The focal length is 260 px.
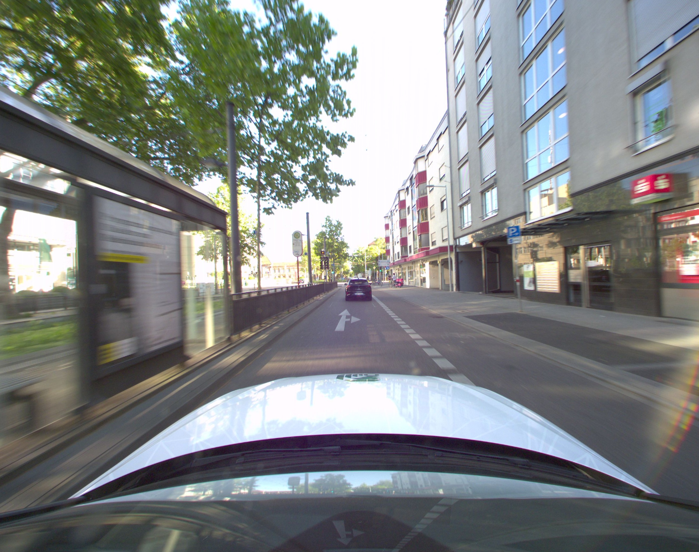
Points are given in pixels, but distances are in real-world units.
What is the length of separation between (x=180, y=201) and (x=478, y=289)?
2160cm

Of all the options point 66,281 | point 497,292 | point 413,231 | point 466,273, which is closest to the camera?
point 497,292

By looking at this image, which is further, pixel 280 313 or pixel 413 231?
pixel 413 231

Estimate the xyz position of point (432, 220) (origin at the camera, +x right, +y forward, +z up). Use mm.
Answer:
(8038, 26901, 5520)

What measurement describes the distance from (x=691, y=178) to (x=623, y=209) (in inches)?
67.7

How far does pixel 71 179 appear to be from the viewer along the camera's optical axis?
96.9 inches

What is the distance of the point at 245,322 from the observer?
603 cm

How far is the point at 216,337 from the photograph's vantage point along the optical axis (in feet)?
18.8

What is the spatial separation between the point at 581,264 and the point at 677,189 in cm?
346

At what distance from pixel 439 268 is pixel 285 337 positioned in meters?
21.4

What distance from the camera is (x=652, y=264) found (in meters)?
7.48

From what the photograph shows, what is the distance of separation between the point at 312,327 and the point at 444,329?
3823 mm

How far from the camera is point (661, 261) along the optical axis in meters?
7.64

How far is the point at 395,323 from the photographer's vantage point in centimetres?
837

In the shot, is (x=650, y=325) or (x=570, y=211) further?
(x=570, y=211)

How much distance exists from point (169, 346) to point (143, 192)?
76.2 inches

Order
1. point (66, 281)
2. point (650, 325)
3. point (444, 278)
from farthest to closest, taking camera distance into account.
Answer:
point (66, 281) > point (444, 278) > point (650, 325)

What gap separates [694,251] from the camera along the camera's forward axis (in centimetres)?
678

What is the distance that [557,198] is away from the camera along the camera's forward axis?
10908 millimetres

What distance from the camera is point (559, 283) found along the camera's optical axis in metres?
10.7

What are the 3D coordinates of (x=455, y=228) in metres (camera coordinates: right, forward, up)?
(8.16, 21.17, 3.69)

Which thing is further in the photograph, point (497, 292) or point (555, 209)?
point (497, 292)

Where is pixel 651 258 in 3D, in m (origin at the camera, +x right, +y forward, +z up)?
(8.51, 7.49, 0.45)
